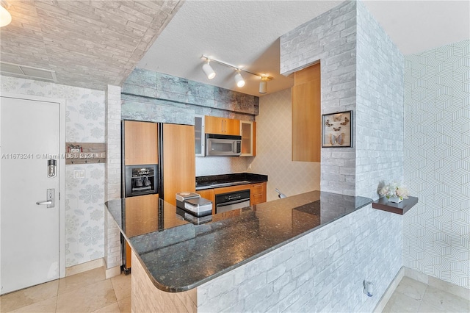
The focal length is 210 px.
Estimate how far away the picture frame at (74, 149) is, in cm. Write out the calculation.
Endpoints: (66, 148), (82, 148)
True span ~ 19.7 cm
Span in pixels = 82 - 66 = 16 px
Depth = focal length * true span / span in pixels = 210 * 19.7 / 16 = 258.6 cm
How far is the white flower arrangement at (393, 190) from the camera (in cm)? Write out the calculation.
Endpoints: (378, 190), (408, 193)
True span ~ 27.5 cm
Span in pixels = sqrt((408 - 378)**2 + (193 - 190)**2) = 30 px
Depth = focal length * true span / span in pixels = 210 * 27.5 / 30 = 192.5 cm
